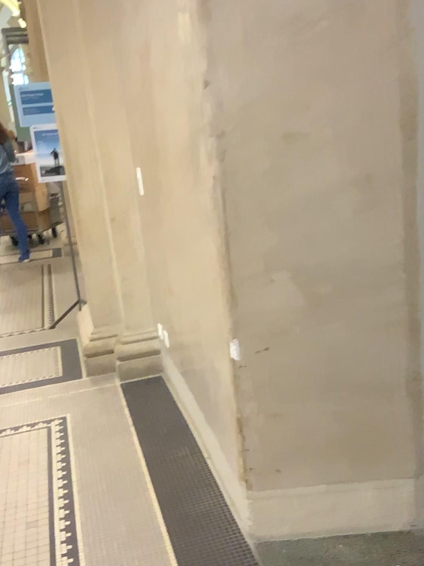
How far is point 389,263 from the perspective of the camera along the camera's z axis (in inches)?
80.2

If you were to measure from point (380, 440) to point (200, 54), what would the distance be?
54.4 inches

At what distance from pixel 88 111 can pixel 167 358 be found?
1.45 metres

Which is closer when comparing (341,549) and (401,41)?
(401,41)

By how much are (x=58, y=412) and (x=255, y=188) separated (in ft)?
6.84

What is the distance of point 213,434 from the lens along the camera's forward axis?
2579 millimetres

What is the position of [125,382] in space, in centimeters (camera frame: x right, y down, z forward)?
(-51, 59, 384)

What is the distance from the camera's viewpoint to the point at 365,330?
2.09m

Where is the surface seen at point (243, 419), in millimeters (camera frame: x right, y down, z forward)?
(107, 461, 2187)

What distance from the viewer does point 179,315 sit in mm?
2898

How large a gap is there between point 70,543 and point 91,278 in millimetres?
1905

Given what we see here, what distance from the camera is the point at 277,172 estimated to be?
197 centimetres

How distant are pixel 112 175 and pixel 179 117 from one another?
1.53 meters

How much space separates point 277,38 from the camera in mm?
1873

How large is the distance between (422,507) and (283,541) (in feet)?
1.66

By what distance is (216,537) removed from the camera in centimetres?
231

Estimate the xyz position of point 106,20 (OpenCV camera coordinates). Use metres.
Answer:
(-0.56, -1.40, 3.49)

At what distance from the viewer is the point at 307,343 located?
6.92 feet

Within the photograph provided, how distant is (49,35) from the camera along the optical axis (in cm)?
363
